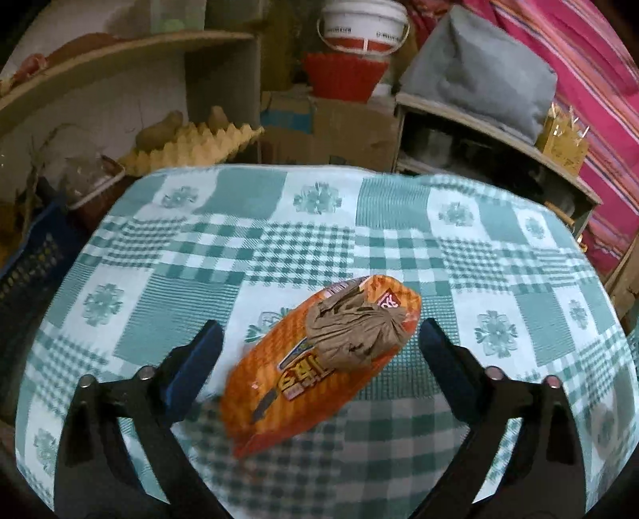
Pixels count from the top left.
[request] Next: the spot at pixel (427, 403) or the checked tablecloth seen at (160, 256), which is closer to the camera? Reply in plain English.
[reply] Of the spot at pixel (427, 403) and the checked tablecloth seen at (160, 256), nearest the camera position is the spot at pixel (427, 403).
[request] How far away from the viewer does the spot at pixel (310, 141) sit? Reply in plain English.
[reply] Measured from the camera, the spot at pixel (310, 141) is 57.6 centimeters away.
[request] Has the spot at pixel (517, 226) got more than 12 centimeters of space between it and the camera? Yes or no?
[reply] Yes.
[request] How far is the spot at pixel (286, 406) from me, looking through this camera? Reply in plain English.
[reply] The estimated depth of the spot at pixel (286, 406) from the camera is 10.2 centimeters.
[request] Give the depth of the spot at pixel (231, 299) relative to the camera. Reply in plain English.
[reply] The camera sees the spot at pixel (231, 299) at a depth of 16.2 centimeters.
[request] Give the depth of the spot at pixel (408, 72) relative to the camera. Reply in plain English.
[reply] The depth of the spot at pixel (408, 72) is 62.4 centimeters.
